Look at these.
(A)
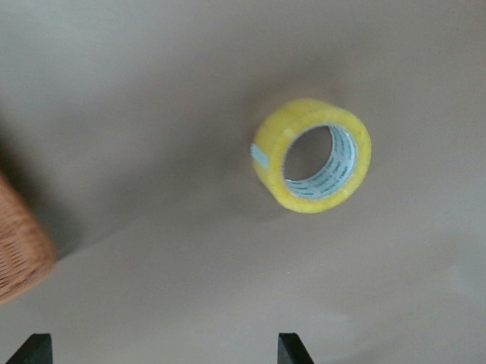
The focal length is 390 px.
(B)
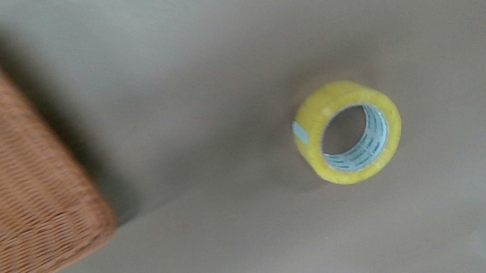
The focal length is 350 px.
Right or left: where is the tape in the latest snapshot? right
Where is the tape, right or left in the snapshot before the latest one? right
